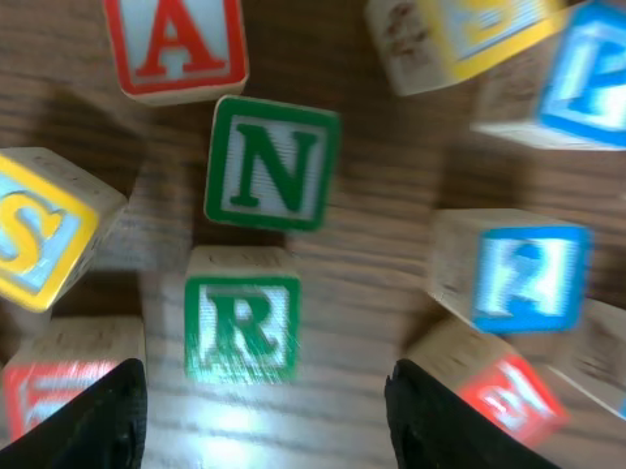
When passing the cube near (274,150) over to the wooden block near (178,39), does the object travel rightward in the photo? Answer: No.
If the image were rotated 180 degrees, which side of the cube near (274,150) would the wooden block near (178,39) be on, left or right? Answer: Right.
